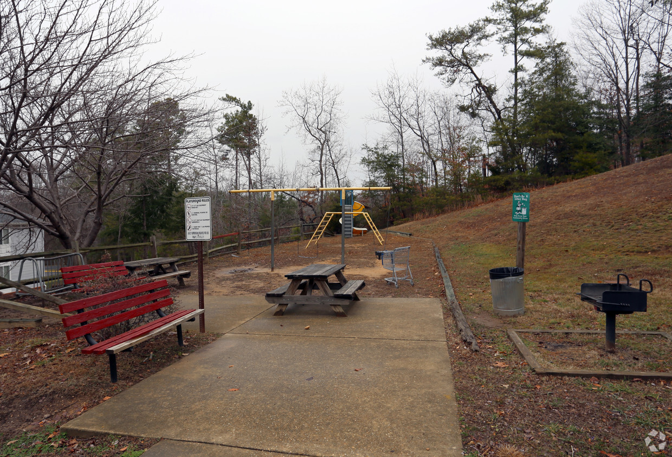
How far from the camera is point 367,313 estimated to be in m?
6.93

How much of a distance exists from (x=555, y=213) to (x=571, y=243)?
162 inches

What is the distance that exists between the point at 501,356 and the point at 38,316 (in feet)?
23.0

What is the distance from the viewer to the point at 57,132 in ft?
19.0

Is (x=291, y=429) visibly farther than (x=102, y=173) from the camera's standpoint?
No

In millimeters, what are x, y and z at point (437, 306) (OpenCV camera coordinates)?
(1738, 1340, 7227)

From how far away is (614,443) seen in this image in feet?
9.37

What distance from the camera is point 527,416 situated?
10.8ft

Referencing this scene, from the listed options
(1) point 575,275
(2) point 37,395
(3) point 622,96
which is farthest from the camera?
(3) point 622,96

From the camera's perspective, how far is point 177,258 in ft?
33.0

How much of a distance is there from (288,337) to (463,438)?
307 cm

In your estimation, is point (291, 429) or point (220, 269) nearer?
point (291, 429)

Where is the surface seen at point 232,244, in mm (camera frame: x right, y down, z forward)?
(-4456, 687, 18141)

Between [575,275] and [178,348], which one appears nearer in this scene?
[178,348]

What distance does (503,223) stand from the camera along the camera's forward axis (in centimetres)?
1878

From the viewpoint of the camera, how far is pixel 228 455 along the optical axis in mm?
2855

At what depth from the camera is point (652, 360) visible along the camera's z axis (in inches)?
172

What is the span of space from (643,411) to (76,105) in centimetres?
832

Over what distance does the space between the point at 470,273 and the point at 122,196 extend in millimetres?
8296

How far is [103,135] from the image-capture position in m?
7.18

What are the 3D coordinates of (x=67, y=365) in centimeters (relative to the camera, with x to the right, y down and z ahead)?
(-298, 152, 469)

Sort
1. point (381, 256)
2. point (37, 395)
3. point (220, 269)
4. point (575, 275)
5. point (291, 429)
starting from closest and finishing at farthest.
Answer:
point (291, 429), point (37, 395), point (575, 275), point (381, 256), point (220, 269)

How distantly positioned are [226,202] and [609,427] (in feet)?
88.9
